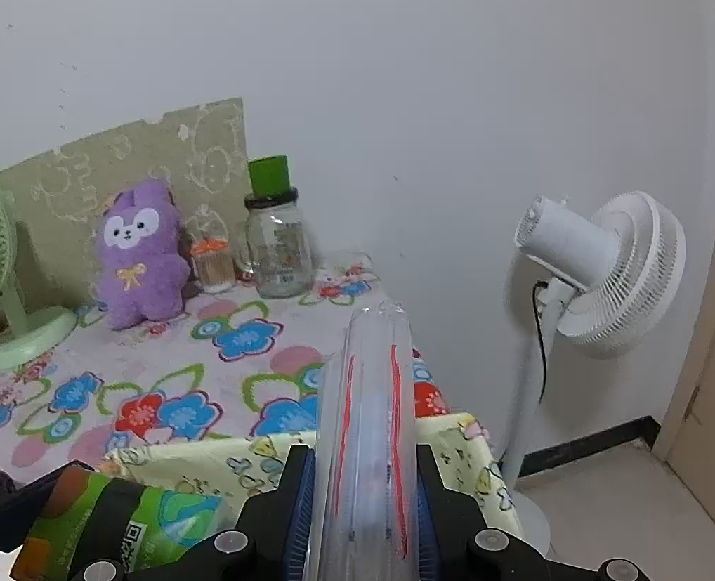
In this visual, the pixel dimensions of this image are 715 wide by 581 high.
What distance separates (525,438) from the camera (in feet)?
2.90

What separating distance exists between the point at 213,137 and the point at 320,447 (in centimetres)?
61.4

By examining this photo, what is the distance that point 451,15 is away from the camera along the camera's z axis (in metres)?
0.59

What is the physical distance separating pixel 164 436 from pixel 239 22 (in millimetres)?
576

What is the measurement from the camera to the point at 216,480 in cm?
19.6

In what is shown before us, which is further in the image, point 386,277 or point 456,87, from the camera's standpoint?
point 386,277

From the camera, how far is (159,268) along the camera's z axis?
55.3 cm

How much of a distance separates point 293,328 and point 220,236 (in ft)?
0.87

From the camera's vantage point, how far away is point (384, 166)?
0.68 metres

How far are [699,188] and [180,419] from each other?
1122 mm

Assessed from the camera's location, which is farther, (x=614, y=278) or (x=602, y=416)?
(x=602, y=416)

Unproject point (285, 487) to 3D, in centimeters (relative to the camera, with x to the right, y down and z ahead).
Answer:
(-1.7, 4.5, 9.2)

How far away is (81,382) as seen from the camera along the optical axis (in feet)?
1.43

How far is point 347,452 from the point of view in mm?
107

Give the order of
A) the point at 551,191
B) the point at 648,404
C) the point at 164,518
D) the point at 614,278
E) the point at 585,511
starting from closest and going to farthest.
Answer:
the point at 164,518, the point at 614,278, the point at 551,191, the point at 585,511, the point at 648,404

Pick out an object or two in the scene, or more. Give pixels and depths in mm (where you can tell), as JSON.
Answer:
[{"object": "tissue pack", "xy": [116, 529], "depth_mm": 101}, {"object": "white standing fan", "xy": [594, 276], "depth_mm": 597}, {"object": "clear plastic packet", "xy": [369, 452]}]

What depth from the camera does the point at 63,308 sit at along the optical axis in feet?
2.01

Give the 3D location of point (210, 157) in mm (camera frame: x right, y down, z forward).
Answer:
(-226, -212, 626)
